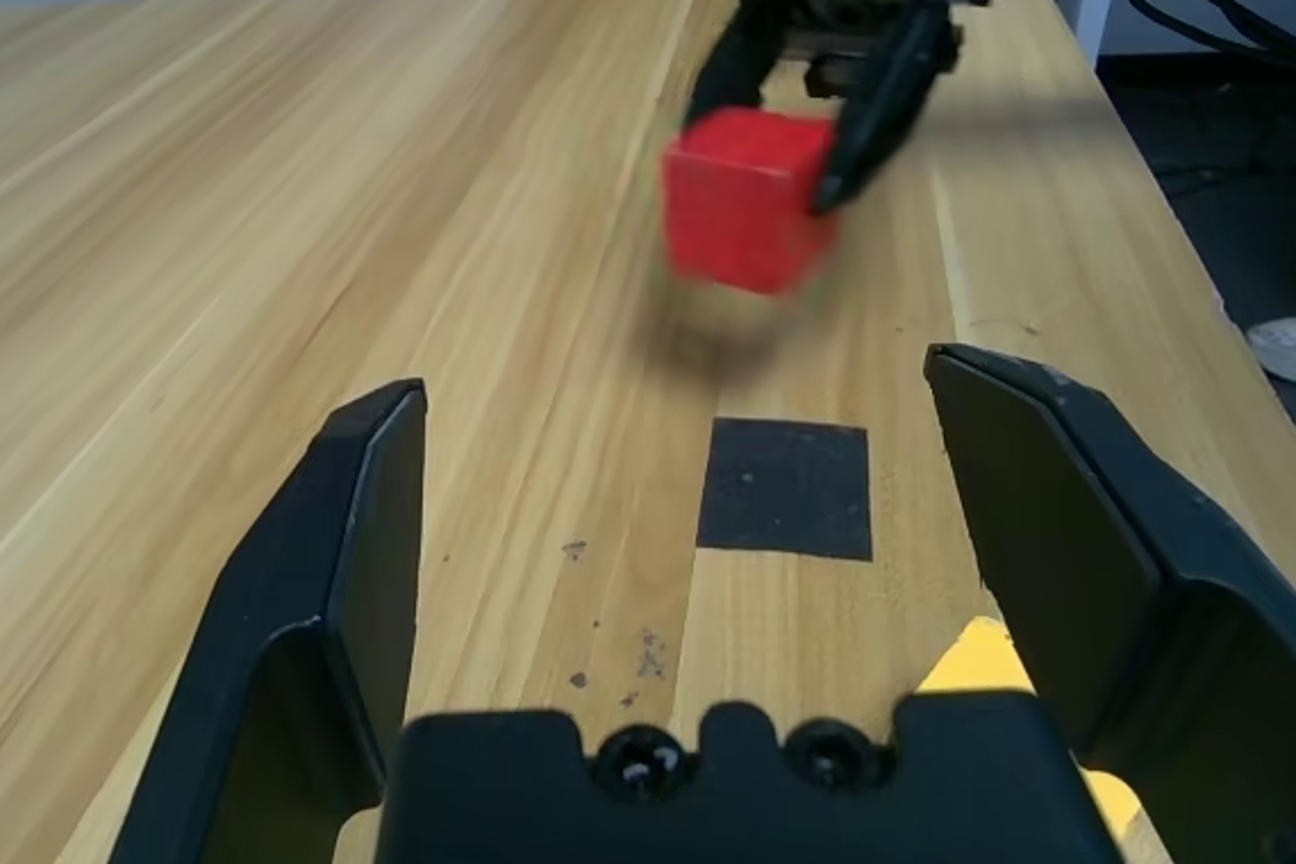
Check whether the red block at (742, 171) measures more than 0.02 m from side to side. yes
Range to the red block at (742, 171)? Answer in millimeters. Depth: 246 mm.
